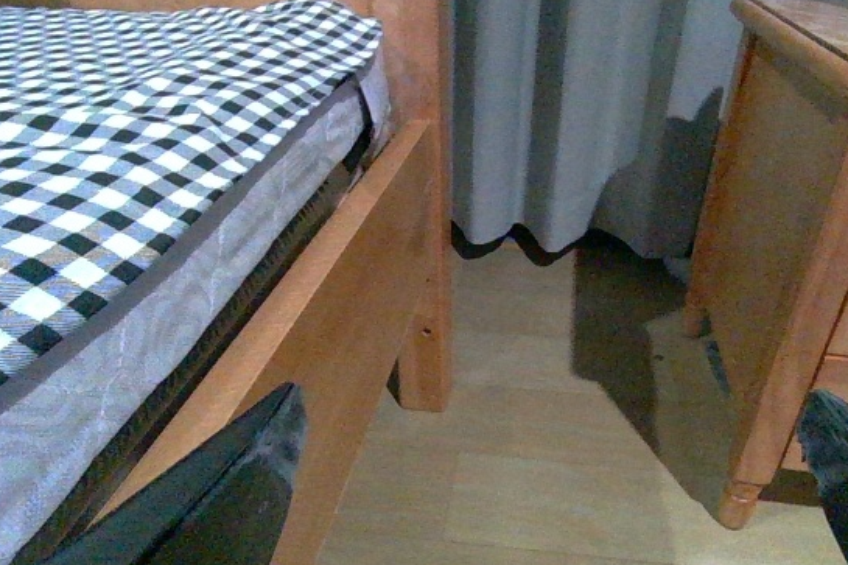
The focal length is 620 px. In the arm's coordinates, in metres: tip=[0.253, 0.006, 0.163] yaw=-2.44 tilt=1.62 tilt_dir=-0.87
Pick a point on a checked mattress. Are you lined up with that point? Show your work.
Checked mattress: at (136, 133)
Going straight down, the gripper lands: below the picture
Error right in the picture ≈ -0.171 m
Error up in the picture ≈ 0.197 m
Picture right, in the arm's axes = (cos(yaw), sin(yaw)) = (cos(-2.44), sin(-2.44)) = (-0.764, -0.645)
Picture up, in the arm's axes = (-sin(yaw), cos(yaw)) = (0.645, -0.764)
Move = error right · picture right + error up · picture up = -0.171 · (-0.764, -0.645) + 0.197 · (0.645, -0.764) = (0.258, -0.040) m
Goal = tip + move = (0.253, 0.006) + (0.258, -0.040) = (0.511, -0.034) m
Distance to move = √(0.258² + (-0.040)²) = 0.261 m
Lined up (within 0.02 m)? 0.261 ≥ 0.02, so no
